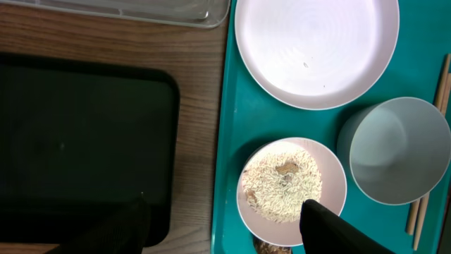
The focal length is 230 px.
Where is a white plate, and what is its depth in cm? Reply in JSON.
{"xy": [317, 44], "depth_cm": 26.8}
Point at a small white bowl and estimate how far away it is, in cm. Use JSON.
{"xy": [280, 233], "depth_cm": 26.0}
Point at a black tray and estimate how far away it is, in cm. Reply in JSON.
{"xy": [89, 116], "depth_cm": 25.6}
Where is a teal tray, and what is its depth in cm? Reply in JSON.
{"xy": [261, 121], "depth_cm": 27.5}
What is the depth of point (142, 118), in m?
0.262
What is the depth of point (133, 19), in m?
0.250
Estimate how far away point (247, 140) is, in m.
0.276
